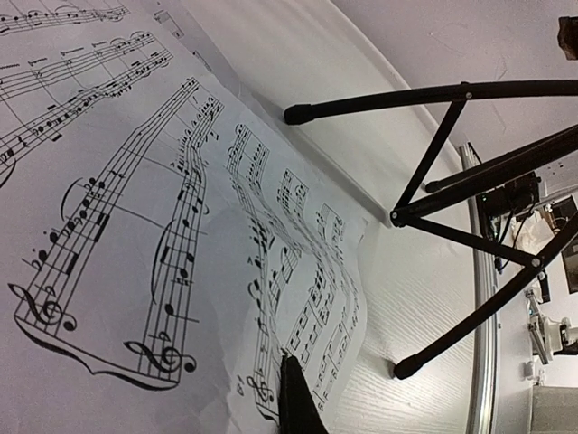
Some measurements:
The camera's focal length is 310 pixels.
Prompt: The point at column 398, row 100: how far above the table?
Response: 10cm

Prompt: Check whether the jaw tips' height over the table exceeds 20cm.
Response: no

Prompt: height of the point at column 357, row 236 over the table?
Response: 0cm

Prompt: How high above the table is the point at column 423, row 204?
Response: 5cm

